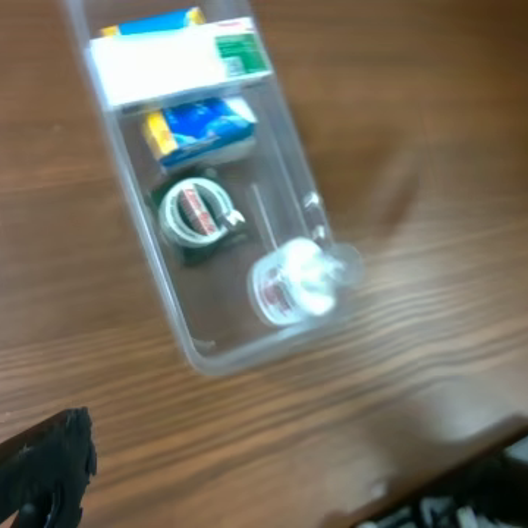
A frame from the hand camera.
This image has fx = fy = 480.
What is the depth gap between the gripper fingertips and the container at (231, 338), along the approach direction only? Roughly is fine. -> About 28 cm, forward only.
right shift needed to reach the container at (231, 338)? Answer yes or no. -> no
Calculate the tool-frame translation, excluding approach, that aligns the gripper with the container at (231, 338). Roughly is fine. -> The gripper should go 8 cm left and 17 cm down.
